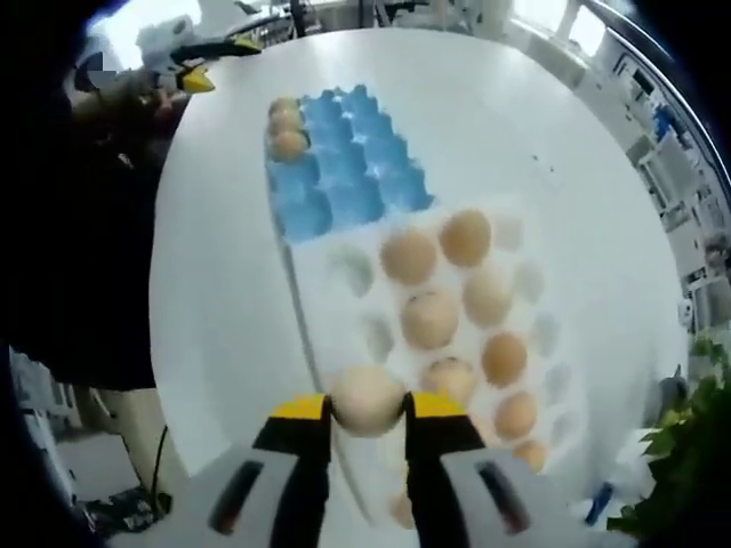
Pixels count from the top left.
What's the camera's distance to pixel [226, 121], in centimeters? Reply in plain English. From the lens, pixel [226, 121] is about 29.5 centimeters away.
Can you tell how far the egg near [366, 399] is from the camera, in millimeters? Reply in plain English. In camera coordinates, the egg near [366, 399] has a depth of 99 millimeters.
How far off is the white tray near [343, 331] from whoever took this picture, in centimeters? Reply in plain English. The depth of the white tray near [343, 331] is 17.6 centimeters.
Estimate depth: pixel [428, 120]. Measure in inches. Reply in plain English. The camera is separated from pixel [428, 120] by 11.0 inches.
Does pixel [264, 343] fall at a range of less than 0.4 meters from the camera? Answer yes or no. Yes
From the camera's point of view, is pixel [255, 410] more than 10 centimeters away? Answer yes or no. Yes
